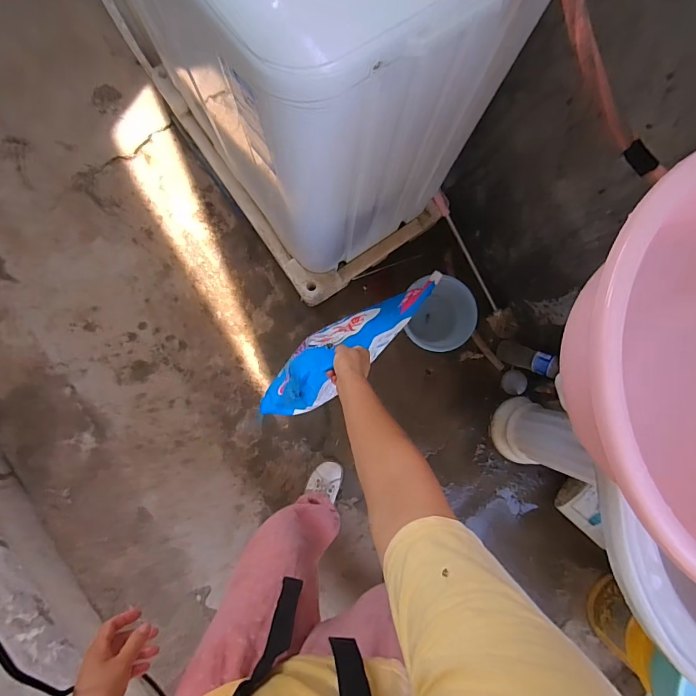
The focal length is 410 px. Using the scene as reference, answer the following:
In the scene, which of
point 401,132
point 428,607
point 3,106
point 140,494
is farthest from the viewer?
point 3,106

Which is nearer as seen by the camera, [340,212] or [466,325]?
[340,212]

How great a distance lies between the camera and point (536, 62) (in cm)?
67.9

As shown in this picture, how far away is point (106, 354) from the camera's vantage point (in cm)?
117.2

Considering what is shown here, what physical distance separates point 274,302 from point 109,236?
0.525m

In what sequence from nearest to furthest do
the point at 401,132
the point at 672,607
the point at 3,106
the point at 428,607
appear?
the point at 428,607, the point at 672,607, the point at 401,132, the point at 3,106

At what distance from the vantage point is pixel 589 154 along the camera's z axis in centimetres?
68.5

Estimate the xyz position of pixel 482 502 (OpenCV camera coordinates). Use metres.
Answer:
(0.392, 0.452, 1.198)

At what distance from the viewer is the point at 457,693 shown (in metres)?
0.189

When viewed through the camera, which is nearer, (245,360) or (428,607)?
(428,607)

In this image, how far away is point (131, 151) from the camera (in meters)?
1.226

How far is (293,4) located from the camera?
0.401 meters

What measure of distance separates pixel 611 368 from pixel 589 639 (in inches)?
49.29

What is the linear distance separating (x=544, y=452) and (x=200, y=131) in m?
1.270

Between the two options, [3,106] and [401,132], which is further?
[3,106]

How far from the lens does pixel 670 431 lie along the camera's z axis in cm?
64.2

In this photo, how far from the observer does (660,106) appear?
0.554m

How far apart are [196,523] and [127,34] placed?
1276mm

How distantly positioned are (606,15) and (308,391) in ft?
2.407

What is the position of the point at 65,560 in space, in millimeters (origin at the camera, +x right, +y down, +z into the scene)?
(-778, 586, 1128)

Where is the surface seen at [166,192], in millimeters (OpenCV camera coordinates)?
(-546, -466, 1229)

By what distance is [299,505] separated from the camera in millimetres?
967

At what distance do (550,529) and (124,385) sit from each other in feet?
4.240
